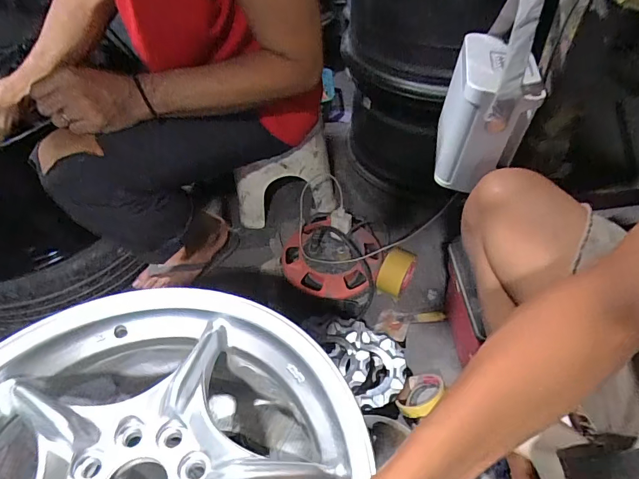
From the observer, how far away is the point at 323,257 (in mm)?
788

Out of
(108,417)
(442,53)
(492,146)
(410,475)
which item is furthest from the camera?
(442,53)

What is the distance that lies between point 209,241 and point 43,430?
54.7cm

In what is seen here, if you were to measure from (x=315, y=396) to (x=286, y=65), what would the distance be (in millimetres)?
416

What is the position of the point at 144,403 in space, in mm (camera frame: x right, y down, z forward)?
(-173, 162, 399)

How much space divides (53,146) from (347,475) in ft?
1.689

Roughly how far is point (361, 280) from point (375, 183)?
0.336 metres

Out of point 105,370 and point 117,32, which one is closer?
point 105,370

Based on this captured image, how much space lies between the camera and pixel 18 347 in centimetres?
41.3

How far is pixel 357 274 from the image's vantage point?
31.07 inches

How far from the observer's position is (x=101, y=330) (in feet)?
1.497

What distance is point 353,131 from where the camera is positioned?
1055mm

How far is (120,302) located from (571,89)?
63.1cm

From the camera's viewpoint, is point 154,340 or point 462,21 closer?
point 154,340

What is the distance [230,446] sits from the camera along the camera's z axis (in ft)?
1.217

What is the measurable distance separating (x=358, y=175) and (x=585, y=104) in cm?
56.6

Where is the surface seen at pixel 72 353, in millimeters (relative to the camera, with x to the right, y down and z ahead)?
(-271, 125, 442)

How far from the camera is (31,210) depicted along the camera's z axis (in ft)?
2.575

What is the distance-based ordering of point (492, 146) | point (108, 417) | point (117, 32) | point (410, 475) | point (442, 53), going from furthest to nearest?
1. point (117, 32)
2. point (442, 53)
3. point (492, 146)
4. point (108, 417)
5. point (410, 475)

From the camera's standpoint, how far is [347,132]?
3.851 feet

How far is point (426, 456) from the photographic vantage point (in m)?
0.276

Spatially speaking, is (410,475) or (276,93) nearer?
(410,475)

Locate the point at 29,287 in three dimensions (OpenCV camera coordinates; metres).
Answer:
(-0.538, 0.090, 0.749)
